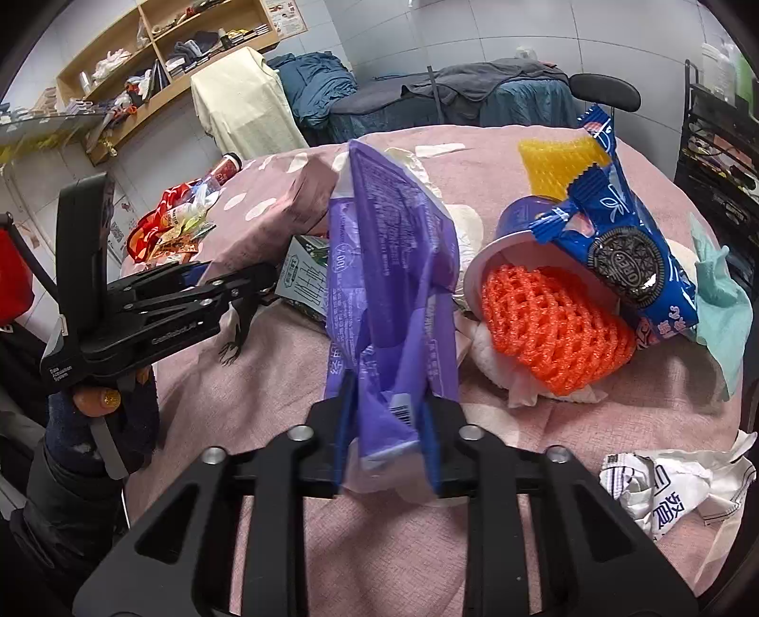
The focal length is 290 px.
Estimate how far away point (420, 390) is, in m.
0.10
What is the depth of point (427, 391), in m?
0.10
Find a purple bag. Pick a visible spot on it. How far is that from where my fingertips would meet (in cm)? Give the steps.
Where the fingertips would meet: at (387, 387), depth ≈ 12.9 cm
Purple bag: at (393, 247), depth ≈ 10.7 cm
Ahead = object depth - fingertip depth = 10.7 - 12.9 = -2.2 cm
Right of the fingertips ≈ 0.2 cm
Down from the fingertips ≈ -5.9 cm
Straight-line distance = √(ahead² + right² + down²) = √((-2.2)² + 0.2² + (-5.9)²) = 6.3 cm
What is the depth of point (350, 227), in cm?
11.5
